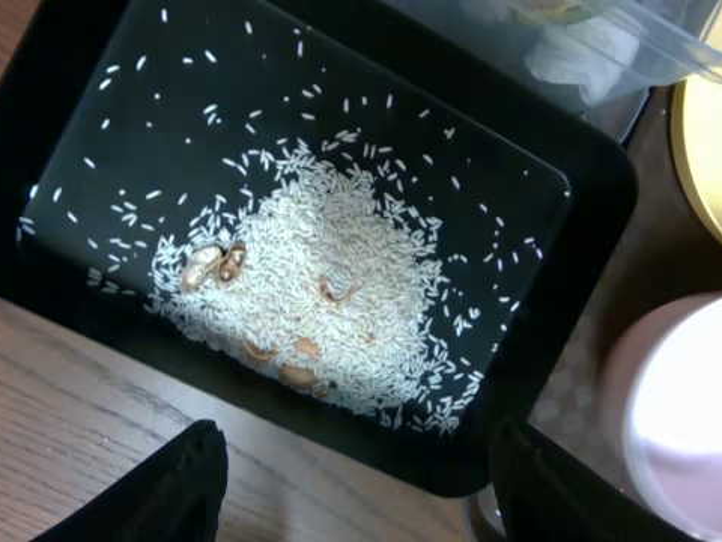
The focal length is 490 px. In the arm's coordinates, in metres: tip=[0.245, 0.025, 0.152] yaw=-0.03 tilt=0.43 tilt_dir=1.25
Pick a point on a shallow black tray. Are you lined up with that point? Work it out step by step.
Shallow black tray: at (48, 136)
Going straight down, the gripper lands at: (311, 324)
Offset right in the image ≈ -0.126 m
Offset up in the image ≈ 0.090 m
Image right, in the arm's axes = (cos(yaw), sin(yaw)) = (cos(-0.03), sin(-0.03)) = (1.000, -0.030)
Image up, in the arm's axes = (-sin(yaw), cos(yaw)) = (0.030, 1.000)
Move = offset right × image right + offset up × image up = -0.126 × (1.000, -0.030) + 0.090 × (0.030, 1.000) = (-0.123, 0.094) m
Target = tip + move = (0.245, 0.025) + (-0.123, 0.094) = (0.122, 0.119) m
Distance to move = √((-0.123)² + 0.094²) = 0.155 m
Lined up (within 0.02 m)? 0.155 ≥ 0.02, so no
